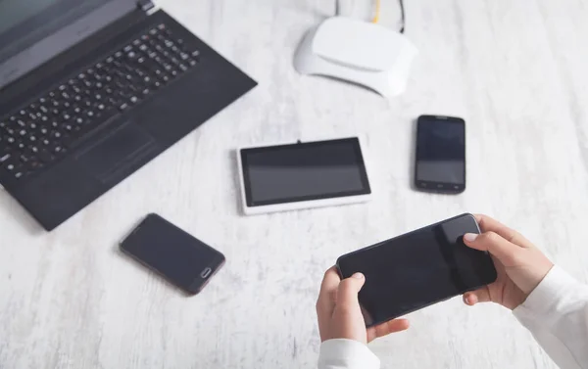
Looking at the white wireless router and the black smartphone seen at (417, 269), the one further back is the white wireless router.
To grasp the black smartphone seen at (417, 269), the gripper must open about 8.8 cm.
Measured along its longest side, the black smartphone seen at (417, 269) is about 17.1 cm.
The estimate for the length of the tablet is 16.5 cm.
The actual length of the white wireless router is close to 15.7 cm.
